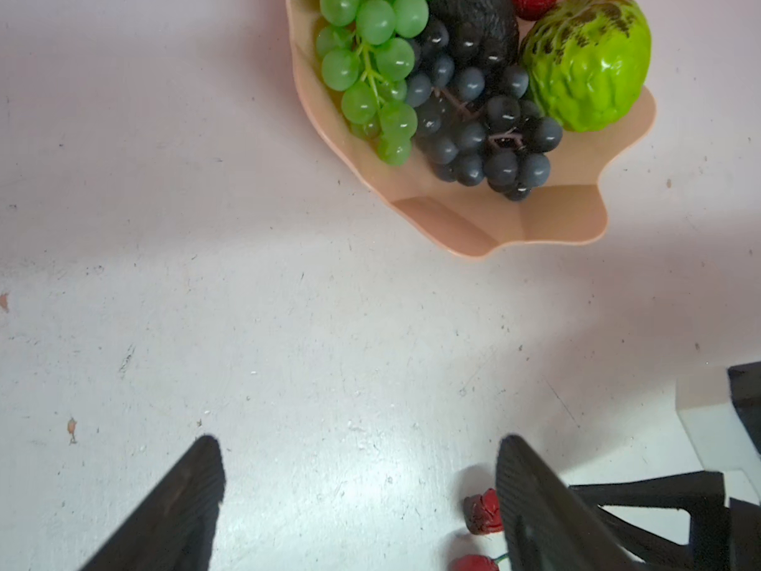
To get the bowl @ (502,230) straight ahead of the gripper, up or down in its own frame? Down.
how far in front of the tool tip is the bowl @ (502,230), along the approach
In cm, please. ~15.4 centimeters.
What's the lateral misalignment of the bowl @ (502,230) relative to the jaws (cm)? Right by 8.7 centimeters.
